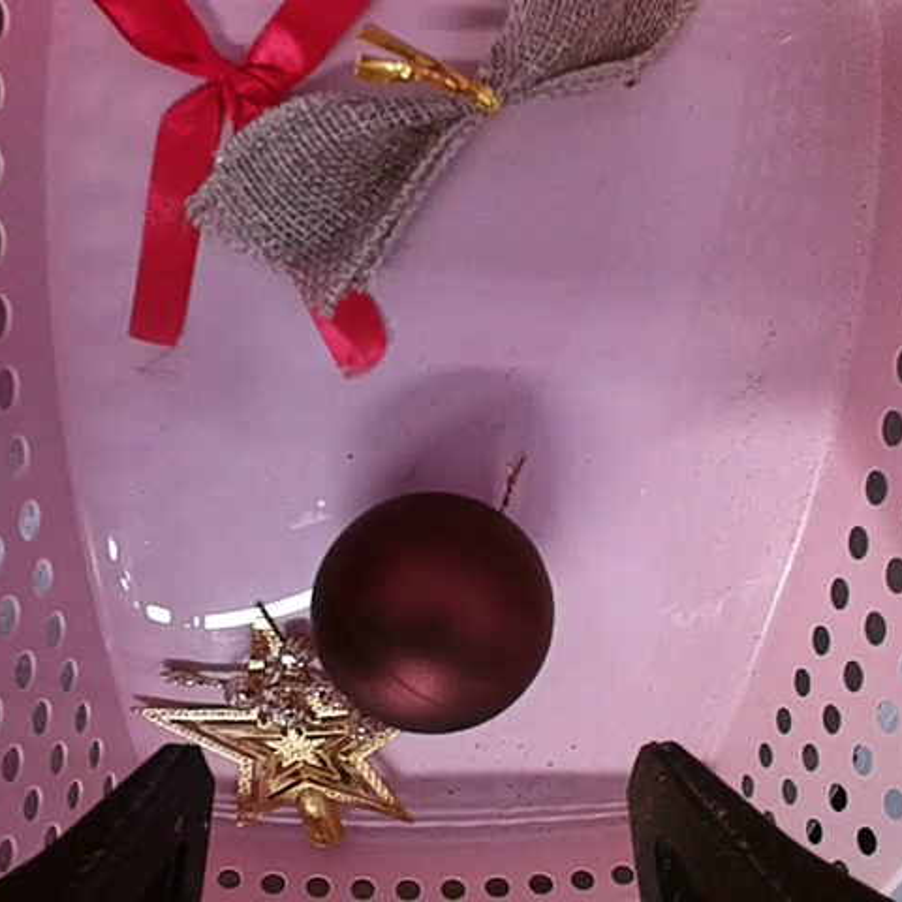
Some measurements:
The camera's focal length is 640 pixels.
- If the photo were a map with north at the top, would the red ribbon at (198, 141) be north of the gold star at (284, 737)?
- Yes.
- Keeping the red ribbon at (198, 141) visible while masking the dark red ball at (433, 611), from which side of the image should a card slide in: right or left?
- Right.
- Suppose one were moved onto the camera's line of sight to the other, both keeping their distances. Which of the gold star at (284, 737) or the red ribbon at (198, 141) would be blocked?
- The gold star.
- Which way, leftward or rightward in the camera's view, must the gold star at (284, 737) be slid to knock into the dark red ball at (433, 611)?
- Rightward.
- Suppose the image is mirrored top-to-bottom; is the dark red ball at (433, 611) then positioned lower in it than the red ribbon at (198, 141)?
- No.
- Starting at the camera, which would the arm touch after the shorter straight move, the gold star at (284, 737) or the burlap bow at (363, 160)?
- The burlap bow.
